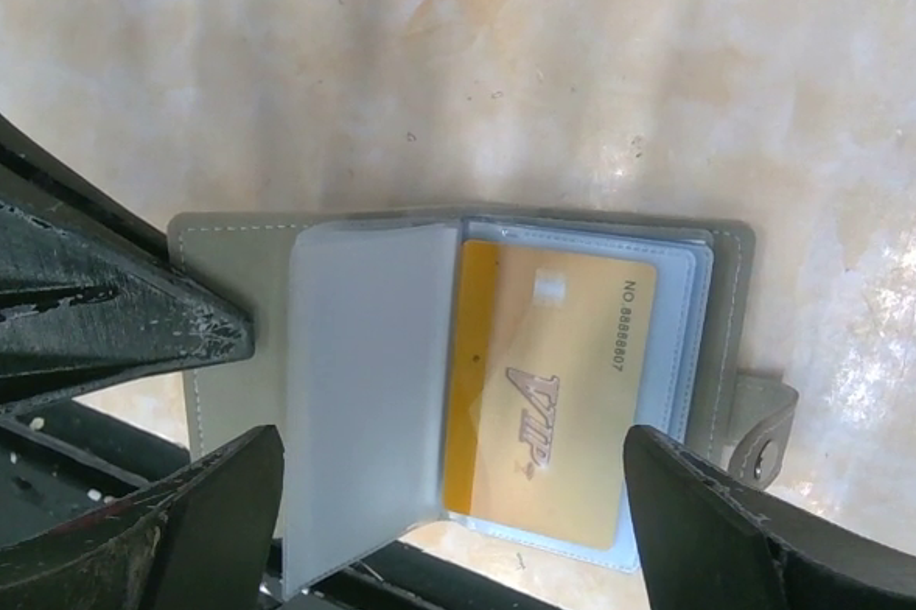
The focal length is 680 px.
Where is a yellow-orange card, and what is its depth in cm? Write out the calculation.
Location: (549, 333)
Edge pixels: (519, 529), (560, 251)
Span in pixels = √((560 − 519)² + (529 − 251)²) = 281 px
Actual span ≈ 8.5 cm
Depth = focal length × actual span / span in pixels = 680 × 8.5 / 281 = 20.6 cm
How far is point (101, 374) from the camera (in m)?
0.161
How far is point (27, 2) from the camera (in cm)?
23.1
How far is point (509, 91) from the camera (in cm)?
18.7
